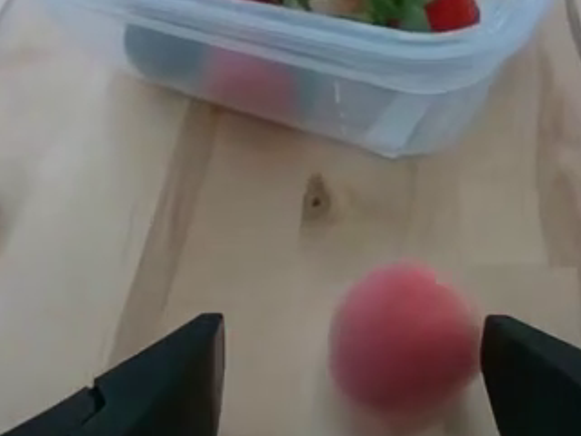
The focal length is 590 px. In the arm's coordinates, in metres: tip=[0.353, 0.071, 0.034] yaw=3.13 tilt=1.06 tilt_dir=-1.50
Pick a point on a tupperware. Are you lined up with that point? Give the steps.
Tupperware: pixel (382, 87)
Spot straight below the gripper: (366, 412)
Error right in the image: about 0.011 m
Error up in the image: about 0.070 m
Image right, in the arm's axes = (cos(yaw), sin(yaw)) = (cos(3.13), sin(3.13)) = (-1.000, 0.012)
Image up, in the arm's axes = (-sin(yaw), cos(yaw)) = (-0.012, -1.000)
Move = error right * image right + error up * image up = 0.011 * (-1.000, 0.012) + 0.070 * (-0.012, -1.000) = (-0.012, -0.070) m
Goal = tip + move = (0.353, 0.071) + (-0.012, -0.070) = (0.341, 0.001) m
Length of the move = sqrt((-0.012)^2 + (-0.070)^2) = 0.071 m
Lined up (within 0.02 m)? 0.071 >= 0.02, so no
